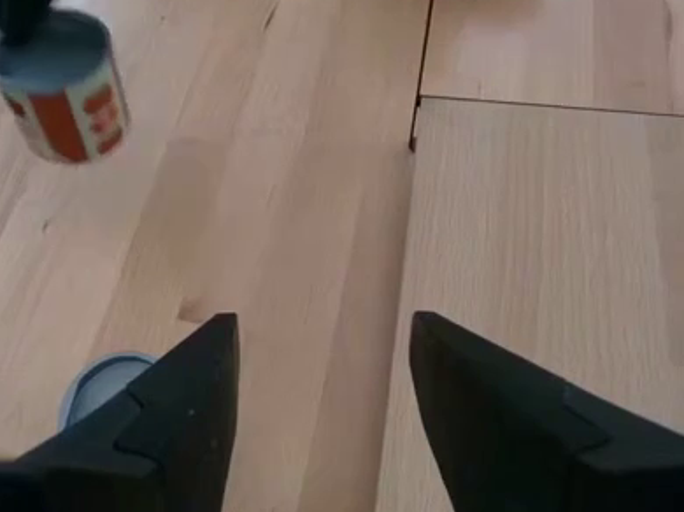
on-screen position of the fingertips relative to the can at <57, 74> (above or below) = below
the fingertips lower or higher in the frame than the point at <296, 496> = higher
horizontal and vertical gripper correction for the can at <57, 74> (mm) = left by 117, up by 38
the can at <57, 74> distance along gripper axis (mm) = 188
